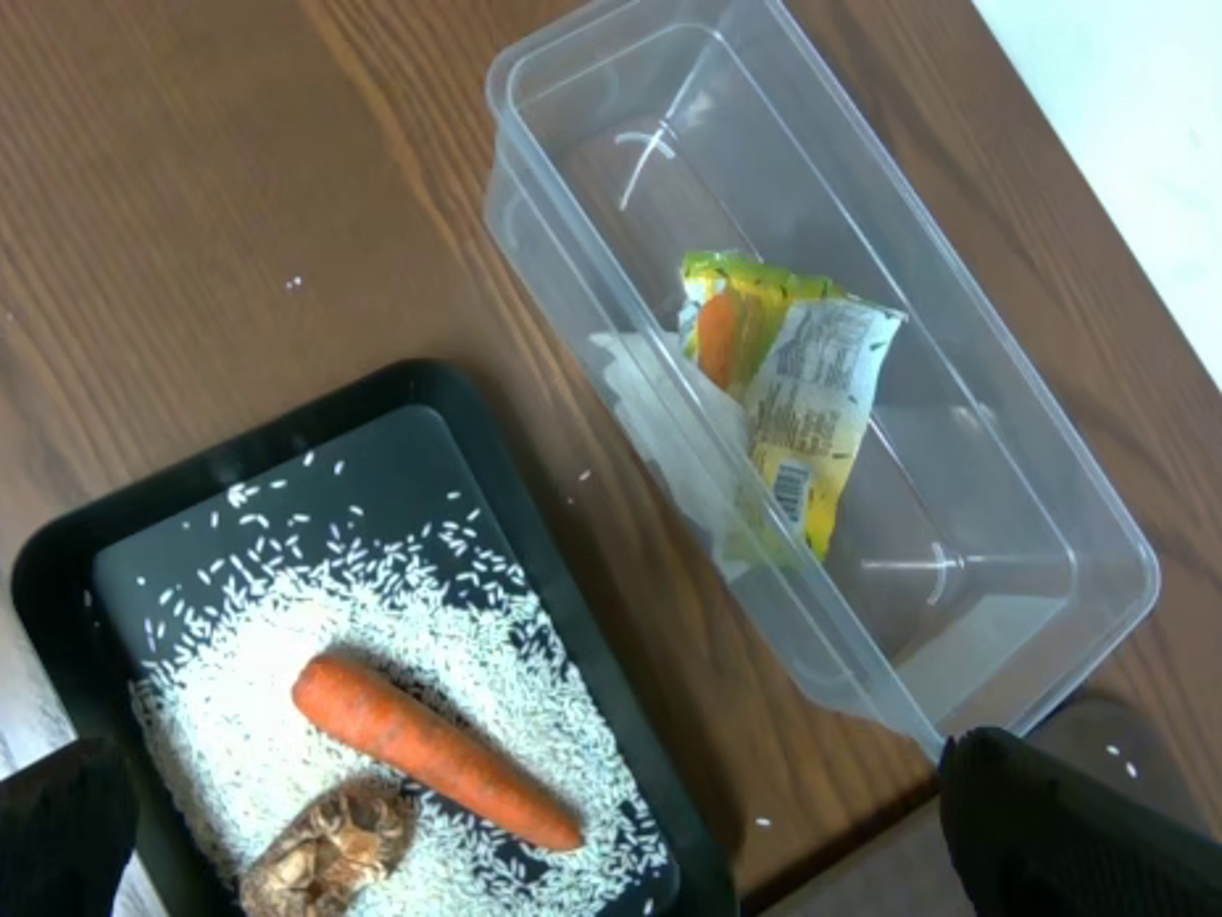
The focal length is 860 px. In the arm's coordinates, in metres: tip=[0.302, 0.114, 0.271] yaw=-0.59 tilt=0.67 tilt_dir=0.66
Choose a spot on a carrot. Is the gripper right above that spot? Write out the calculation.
Carrot: pixel (351, 699)
Where the gripper would land: (375, 663)
Error right in the picture ~ -0.010 m
Error up in the picture ~ -0.013 m
Picture right, in the arm's axes = (cos(yaw), sin(yaw)) = (cos(-0.59), sin(-0.59)) = (0.831, -0.556)
Picture up, in the arm's axes = (-sin(yaw), cos(yaw)) = (0.556, 0.831)
Move = error right * picture right + error up * picture up = -0.010 * (0.831, -0.556) + (-0.013) * (0.556, 0.831) = (-0.016, -0.005) m
Target = tip + move = (0.302, 0.114) + (-0.016, -0.005) = (0.286, 0.109) m
Distance to move = sqrt((-0.016)**2 + (-0.005)**2) = 0.017 m
Lined up (within 0.02 m)? 0.017 < 0.02, so yes
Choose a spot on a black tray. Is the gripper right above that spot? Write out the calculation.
Black tray: pixel (414, 399)
Where the gripper would land: (375, 663)
Error right in the picture ~ 0.012 m
Error up in the picture ~ 0.115 m
Picture right, in the arm's axes = (cos(yaw), sin(yaw)) = (cos(-0.59), sin(-0.59)) = (0.831, -0.556)
Picture up, in the arm's axes = (-sin(yaw), cos(yaw)) = (0.556, 0.831)
Move = error right * picture right + error up * picture up = 0.012 * (0.831, -0.556) + 0.115 * (0.556, 0.831) = (0.074, 0.089) m
Target = tip + move = (0.302, 0.114) + (0.074, 0.089) = (0.376, 0.203) m
Distance to move = sqrt(0.074**2 + 0.089**2) = 0.116 m
Lined up (within 0.02 m)? 0.116 >= 0.02, so no
